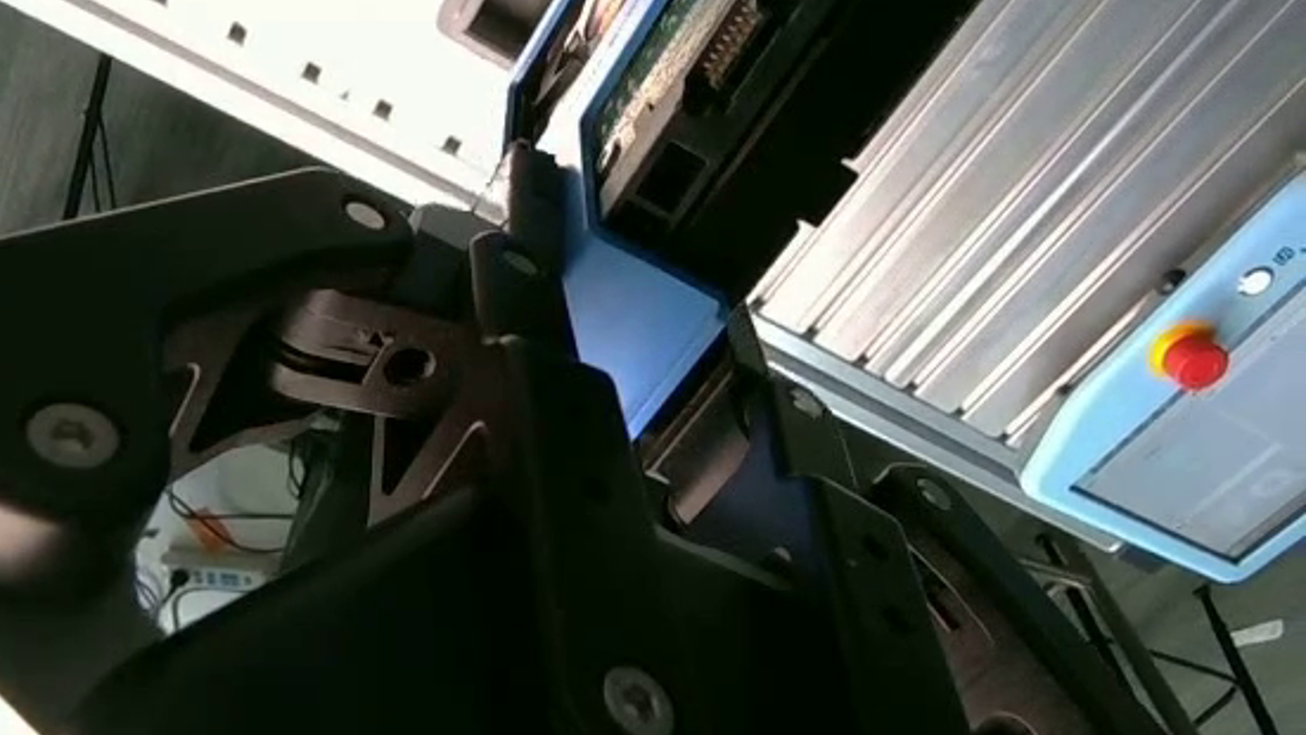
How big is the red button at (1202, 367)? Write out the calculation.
Physical span ≈ 3.1 cm
Endpoints: (1176, 341), (1218, 383)
Span in pixels = √((1218 − 1176)² + (383 − 341)²) = 59 px
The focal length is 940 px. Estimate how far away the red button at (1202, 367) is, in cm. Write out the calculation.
Distance from the camera = focal length × physical span ÷ span in pixels = 940 × 3.1 ÷ 59 = 49.4 cm
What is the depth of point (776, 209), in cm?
12.9
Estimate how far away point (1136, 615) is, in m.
1.875
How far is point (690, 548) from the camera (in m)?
0.091
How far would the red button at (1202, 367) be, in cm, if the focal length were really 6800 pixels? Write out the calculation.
Distance from the camera = focal length × physical span ÷ span in pixels = 6800 × 3.1 ÷ 59 = 357.3 cm
